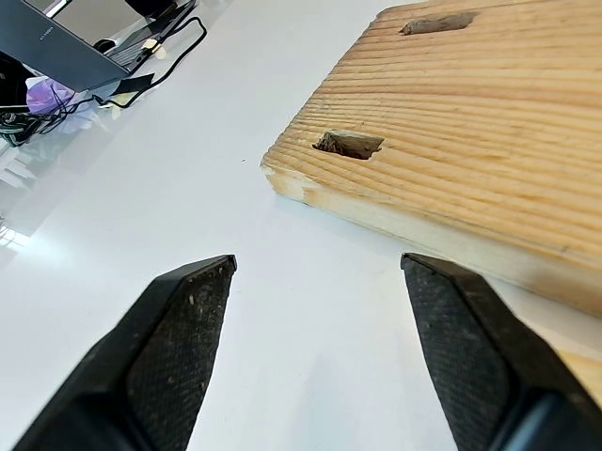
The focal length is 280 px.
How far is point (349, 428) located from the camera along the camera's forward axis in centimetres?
10.3

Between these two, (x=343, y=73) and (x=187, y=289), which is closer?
(x=187, y=289)

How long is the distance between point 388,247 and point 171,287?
10.1 cm

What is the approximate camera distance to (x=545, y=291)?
10.3cm

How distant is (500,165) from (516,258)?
36 mm

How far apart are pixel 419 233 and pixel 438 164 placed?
0.097 feet

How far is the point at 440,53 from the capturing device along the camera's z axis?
0.516 ft

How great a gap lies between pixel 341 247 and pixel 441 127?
0.236 ft

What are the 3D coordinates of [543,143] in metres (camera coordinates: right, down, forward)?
(0.086, -0.037, 0.104)

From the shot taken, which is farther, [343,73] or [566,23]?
[343,73]

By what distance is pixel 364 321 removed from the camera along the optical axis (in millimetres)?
122

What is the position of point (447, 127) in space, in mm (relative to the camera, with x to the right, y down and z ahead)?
(62, -52, 128)

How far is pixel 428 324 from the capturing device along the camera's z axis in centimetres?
8.0

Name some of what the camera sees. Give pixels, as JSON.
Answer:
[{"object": "laptop", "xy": [66, 56]}]

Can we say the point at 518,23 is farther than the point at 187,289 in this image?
Yes

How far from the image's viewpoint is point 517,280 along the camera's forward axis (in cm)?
10.7

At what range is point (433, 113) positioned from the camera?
0.445ft

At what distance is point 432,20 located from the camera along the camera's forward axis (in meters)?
0.177
